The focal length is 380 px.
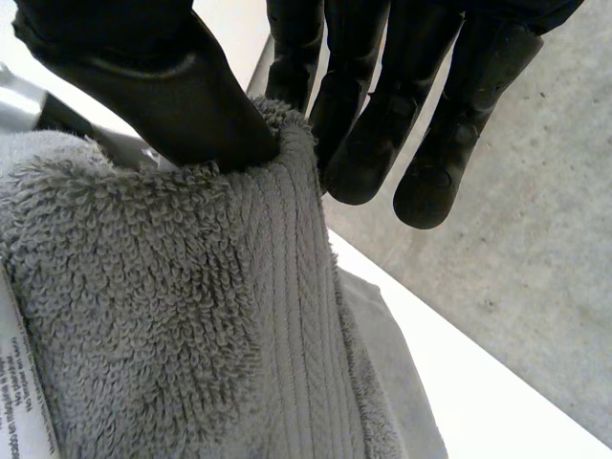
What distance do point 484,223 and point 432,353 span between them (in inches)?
10.04

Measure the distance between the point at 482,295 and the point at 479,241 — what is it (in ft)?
0.330

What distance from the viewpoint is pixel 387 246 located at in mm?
799

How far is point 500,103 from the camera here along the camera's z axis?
66.4 centimetres

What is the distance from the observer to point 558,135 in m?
0.614

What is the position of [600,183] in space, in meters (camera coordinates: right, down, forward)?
(0.466, -0.068, 0.585)

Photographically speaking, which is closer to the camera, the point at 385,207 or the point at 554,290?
the point at 554,290

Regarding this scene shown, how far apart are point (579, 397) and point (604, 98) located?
47.7 centimetres

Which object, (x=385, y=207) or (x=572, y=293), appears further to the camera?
(x=385, y=207)

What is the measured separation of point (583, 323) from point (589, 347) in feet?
0.125

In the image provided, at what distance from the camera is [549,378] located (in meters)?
0.632

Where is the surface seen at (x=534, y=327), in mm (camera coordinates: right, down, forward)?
(399, 174, 644)

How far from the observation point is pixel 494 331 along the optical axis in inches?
26.79

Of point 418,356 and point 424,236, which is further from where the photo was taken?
point 424,236

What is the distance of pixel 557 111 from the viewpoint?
24.18 inches

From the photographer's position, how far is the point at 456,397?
55.1 cm

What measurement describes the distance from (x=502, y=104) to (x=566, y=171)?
0.516ft

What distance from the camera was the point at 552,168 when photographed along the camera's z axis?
0.621 m

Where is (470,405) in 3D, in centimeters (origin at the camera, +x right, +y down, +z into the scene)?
(24.6, 26.3, 54.7)

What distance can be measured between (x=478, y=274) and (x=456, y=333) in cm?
11.6

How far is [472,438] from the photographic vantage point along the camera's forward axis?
498 millimetres
